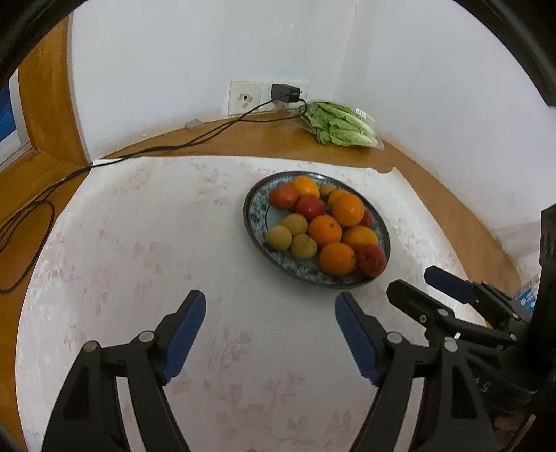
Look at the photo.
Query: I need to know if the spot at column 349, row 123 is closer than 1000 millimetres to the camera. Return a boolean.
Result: True
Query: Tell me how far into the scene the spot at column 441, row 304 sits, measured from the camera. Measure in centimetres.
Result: 9.2
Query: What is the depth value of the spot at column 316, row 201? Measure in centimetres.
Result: 22.7
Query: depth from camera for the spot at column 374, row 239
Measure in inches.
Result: 8.0
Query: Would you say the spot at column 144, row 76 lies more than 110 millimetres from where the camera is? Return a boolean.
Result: True
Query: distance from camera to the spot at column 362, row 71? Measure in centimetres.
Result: 48.3
